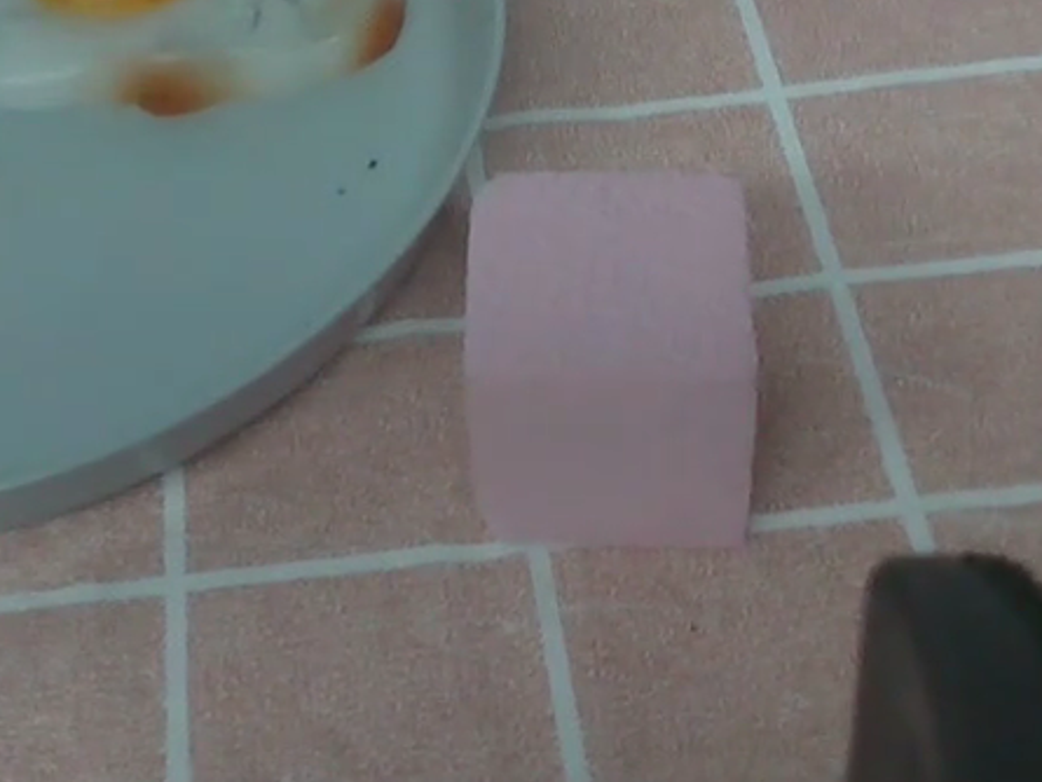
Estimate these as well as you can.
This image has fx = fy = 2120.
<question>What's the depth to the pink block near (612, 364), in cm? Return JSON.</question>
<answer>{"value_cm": 25.0}</answer>
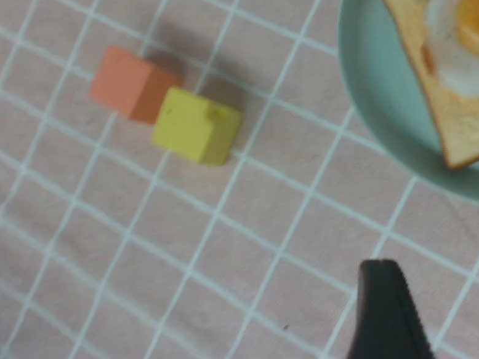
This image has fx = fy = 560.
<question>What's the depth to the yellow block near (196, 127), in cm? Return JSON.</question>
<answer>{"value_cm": 31.4}</answer>
